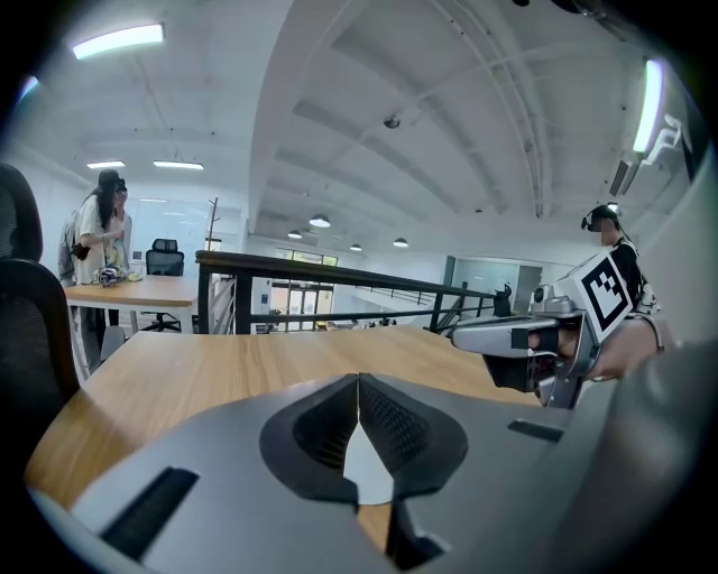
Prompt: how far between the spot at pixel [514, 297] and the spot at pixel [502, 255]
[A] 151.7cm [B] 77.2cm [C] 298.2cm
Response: A

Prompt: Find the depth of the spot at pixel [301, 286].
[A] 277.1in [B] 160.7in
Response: A

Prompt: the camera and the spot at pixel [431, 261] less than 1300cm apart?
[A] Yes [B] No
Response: A

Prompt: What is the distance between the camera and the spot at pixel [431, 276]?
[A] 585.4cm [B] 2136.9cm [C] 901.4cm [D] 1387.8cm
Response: A

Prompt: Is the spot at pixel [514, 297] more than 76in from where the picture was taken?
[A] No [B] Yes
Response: B

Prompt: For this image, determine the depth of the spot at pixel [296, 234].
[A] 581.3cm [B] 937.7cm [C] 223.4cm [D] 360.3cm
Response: A

